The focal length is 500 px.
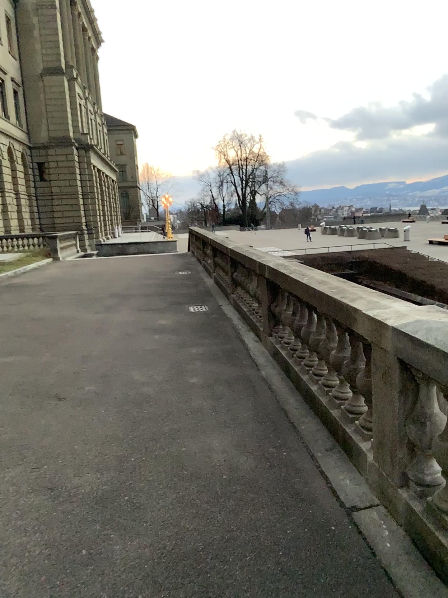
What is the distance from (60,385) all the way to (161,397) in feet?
3.53

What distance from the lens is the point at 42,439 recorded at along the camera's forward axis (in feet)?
12.2

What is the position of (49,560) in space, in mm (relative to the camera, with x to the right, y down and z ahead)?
(-845, 1301, 2412)

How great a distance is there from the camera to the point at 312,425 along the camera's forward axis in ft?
12.5

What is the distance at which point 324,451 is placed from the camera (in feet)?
11.2

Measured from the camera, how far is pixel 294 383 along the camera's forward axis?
4676 mm

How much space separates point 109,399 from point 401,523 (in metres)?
2.79

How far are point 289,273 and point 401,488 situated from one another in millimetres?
2220

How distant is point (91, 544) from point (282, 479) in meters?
1.19

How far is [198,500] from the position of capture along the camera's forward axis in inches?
114

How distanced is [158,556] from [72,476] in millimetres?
1012

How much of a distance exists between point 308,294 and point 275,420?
103cm

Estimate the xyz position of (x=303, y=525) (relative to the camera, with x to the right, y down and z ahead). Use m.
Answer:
(0.42, 1.23, 2.62)

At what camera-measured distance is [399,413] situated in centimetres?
252

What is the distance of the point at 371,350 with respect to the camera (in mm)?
2746

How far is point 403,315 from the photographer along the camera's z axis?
256 centimetres

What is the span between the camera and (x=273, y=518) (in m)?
2.69

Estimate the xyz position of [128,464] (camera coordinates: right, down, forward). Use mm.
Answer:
(-634, 1154, 3328)
